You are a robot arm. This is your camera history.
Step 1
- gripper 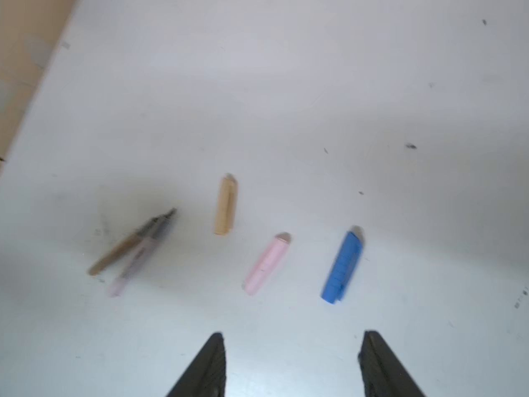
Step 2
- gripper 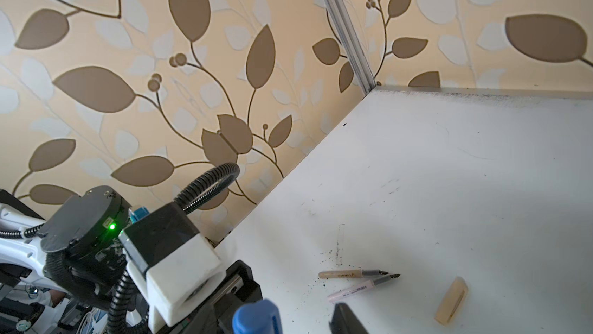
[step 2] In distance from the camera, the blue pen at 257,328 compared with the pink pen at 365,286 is closer.
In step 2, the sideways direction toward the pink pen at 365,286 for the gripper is right.
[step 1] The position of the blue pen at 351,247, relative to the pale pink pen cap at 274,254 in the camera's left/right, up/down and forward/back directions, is 67 millimetres right, 11 millimetres up and 24 millimetres back.
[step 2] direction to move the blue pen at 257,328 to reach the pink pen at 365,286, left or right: right
